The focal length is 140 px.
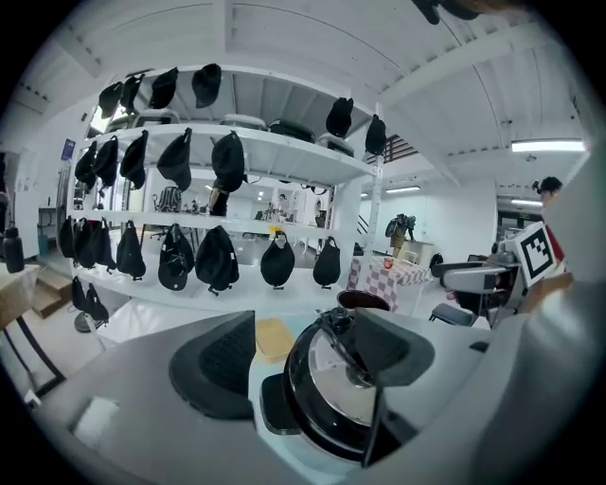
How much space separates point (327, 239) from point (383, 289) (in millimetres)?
755

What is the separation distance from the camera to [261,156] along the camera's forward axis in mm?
784

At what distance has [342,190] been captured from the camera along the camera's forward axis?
4.033 ft

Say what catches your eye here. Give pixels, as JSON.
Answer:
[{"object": "cooker", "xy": [327, 392]}]

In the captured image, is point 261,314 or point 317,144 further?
point 317,144

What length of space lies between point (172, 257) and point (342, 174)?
43.04 inches

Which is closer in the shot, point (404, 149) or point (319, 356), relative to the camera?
point (319, 356)

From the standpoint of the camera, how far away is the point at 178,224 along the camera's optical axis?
483 millimetres

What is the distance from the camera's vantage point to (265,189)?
5132 millimetres

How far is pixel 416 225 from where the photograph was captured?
11.829 feet

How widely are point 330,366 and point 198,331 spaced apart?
6.58 inches

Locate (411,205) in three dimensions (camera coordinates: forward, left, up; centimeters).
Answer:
(373.0, -323.7, 108.2)

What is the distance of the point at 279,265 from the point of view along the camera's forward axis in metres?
0.589

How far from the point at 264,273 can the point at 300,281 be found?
465mm

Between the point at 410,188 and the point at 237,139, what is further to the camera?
the point at 410,188

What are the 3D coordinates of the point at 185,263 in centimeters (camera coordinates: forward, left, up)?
(49.9, 50.9, -9.9)

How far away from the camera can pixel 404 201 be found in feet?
12.846

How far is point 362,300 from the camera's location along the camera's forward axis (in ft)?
1.952
